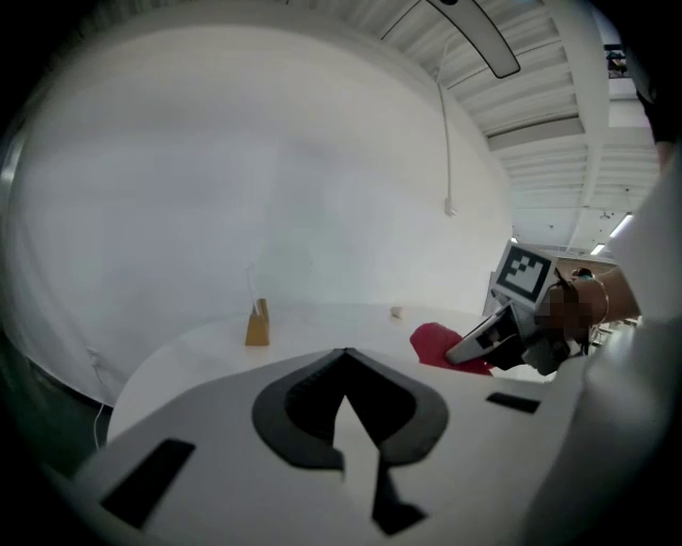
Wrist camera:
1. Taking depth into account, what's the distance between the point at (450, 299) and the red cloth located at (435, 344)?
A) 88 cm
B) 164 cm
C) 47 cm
A
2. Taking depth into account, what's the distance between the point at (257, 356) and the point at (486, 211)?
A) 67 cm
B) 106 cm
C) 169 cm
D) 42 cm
C
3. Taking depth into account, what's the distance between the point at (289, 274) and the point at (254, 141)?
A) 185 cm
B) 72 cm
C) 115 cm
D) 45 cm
D
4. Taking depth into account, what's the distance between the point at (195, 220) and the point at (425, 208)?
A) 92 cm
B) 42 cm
A
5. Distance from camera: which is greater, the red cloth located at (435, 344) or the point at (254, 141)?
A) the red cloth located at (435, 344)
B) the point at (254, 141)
B
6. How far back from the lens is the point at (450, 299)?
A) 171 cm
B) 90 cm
B
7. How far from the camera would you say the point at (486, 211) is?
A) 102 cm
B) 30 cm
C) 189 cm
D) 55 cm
A
